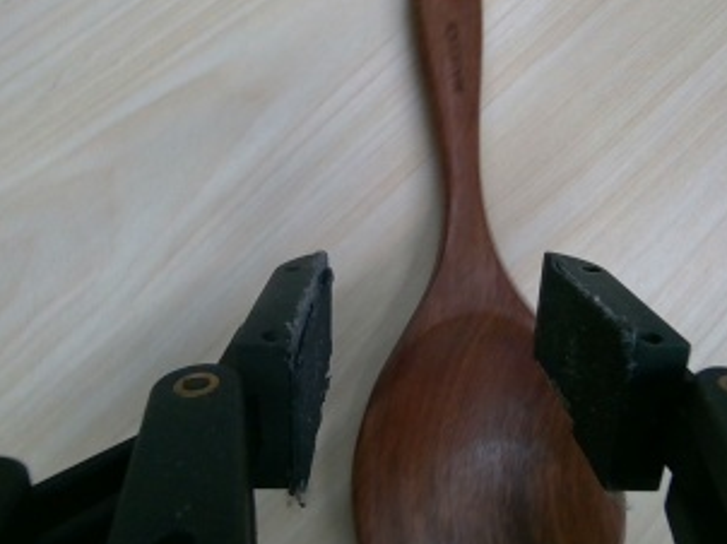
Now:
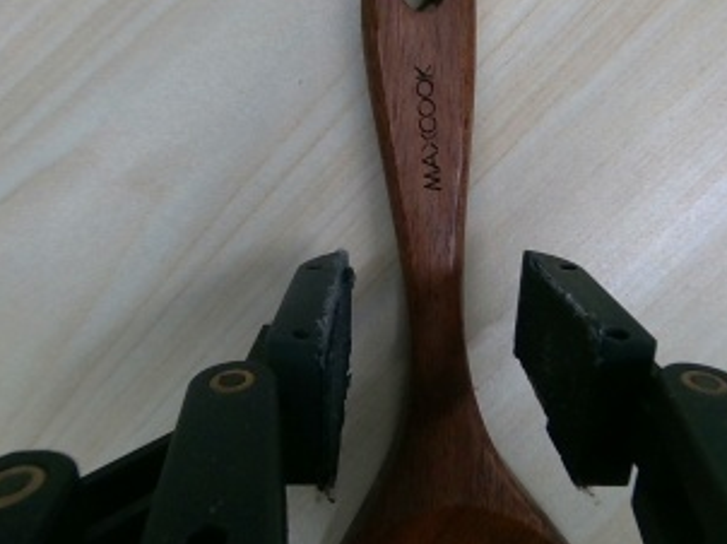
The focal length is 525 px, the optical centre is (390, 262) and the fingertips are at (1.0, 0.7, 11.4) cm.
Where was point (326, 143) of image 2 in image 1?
[381, 79]
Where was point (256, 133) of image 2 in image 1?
[333, 69]
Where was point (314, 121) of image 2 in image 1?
[373, 63]
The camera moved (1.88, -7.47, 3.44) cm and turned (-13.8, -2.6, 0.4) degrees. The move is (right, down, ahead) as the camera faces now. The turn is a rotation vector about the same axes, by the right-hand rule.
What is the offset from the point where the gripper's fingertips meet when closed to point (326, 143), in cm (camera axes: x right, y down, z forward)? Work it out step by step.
Same point in image 1: (381, 79)
Lens distortion: small
Corrected for the turn = (381, 79) rotated by (13.8, 2.6, -0.4) degrees = (403, -79)
Parallax in y = -79 − 143 = -222 px
Pixels from centre = -79 − 262 = -341 px
Depth = (focal length × move down − pixels from centre × move ahead) ÷ parallax = (525 × (-7.47) − (-341) × 3.44) ÷ (-222) = (-3921.75 − (-1173.04)) ÷ (-222) = -2748.71 ÷ (-222) = 12.4 cm
Right of the camera = (x − centre x) × depth ÷ focal length = (326 − 390) × 12.4 ÷ 525 = -1.5 cm
Down from the camera = (y − centre y) × depth ÷ focal length = (143 − 262) × 12.4 ÷ 525 = -2.8 cm
Offset = (right, down, depth) − fingertips = (-1.5, -2.8, 12.4) − (1.0, 0.7, 11.4) = (-2.5, -3.5, 1.0) cm
Is that point where the fingertips would close? no
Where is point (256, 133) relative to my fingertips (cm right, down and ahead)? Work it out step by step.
Same point in image 1: (333, 69)
Lens distortion: small
Corrected for the turn = (333, 69) rotated by (13.8, 2.6, -0.4) degrees = (349, -90)
Parallax in y = -90 − 133 = -223 px
Pixels from centre = -90 − 262 = -352 px
Depth = (focal length × move down − pixels from centre × move ahead) ÷ parallax = (525 × (-7.47) − (-352) × 3.44) ÷ (-223) = (-3921.75 − (-1210.88)) ÷ (-223) = -2710.87 ÷ (-223) = 12.2 cm
Right of the camera = (x − centre x) × depth ÷ focal length = (256 − 390) × 12.2 ÷ 525 = -3.1 cm
Down from the camera = (y − centre y) × depth ÷ focal length = (133 − 262) × 12.2 ÷ 525 = -3.0 cm
Offset = (right, down, depth) − fingertips = (-3.1, -3.0, 12.2) − (1.0, 0.7, 11.4) = (-4.1, -3.7, 0.8) cm
Is that point where the fingertips would close? no
